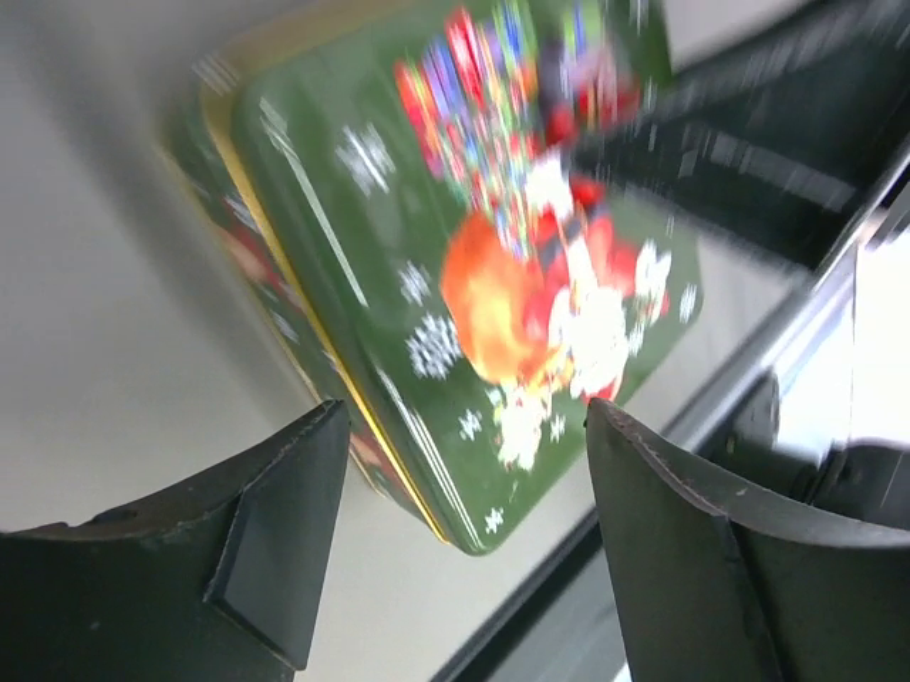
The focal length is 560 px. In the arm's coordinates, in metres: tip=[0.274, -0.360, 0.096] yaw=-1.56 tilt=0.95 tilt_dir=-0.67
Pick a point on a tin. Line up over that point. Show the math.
Tin: at (469, 256)
Going straight down, the gripper lands at: (419, 396)
Error right in the picture ≈ 0.017 m
Error up in the picture ≈ 0.041 m
Picture right, in the arm's axes = (cos(yaw), sin(yaw)) = (cos(-1.56), sin(-1.56)) = (0.011, -1.000)
Picture up, in the arm's axes = (-sin(yaw), cos(yaw)) = (1.000, 0.011)
Move = error right × picture right + error up × picture up = 0.017 × (0.011, -1.000) + 0.041 × (1.000, 0.011) = (0.041, -0.017) m
New position = tip + move = (0.274, -0.360) + (0.041, -0.017) = (0.315, -0.377) m
Distance to move = √(0.041² + (-0.017)²) = 0.044 m
Already lined up (within 0.02 m)? 0.044 ≥ 0.02, so no
